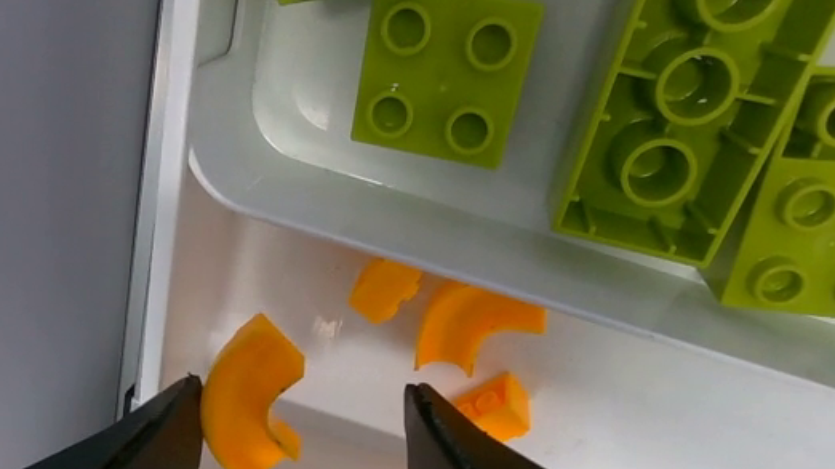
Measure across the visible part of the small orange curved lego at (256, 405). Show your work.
True size ~ 2.8 cm
Edges: (211, 450), (303, 359)
Size in the image = sqrt((303 - 211)**2 + (450 - 359)**2) = 129 px
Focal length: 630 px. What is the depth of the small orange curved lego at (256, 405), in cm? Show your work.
Depth = focal length * true size / size in the image = 630 * 2.8 / 129 = 13.7 cm
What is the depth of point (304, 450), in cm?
20.4
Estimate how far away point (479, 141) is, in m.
0.125
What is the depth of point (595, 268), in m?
0.138
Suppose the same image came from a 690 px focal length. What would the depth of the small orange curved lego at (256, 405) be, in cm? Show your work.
Depth = focal length * true size / size in the image = 690 * 2.8 / 129 = 15.0 cm
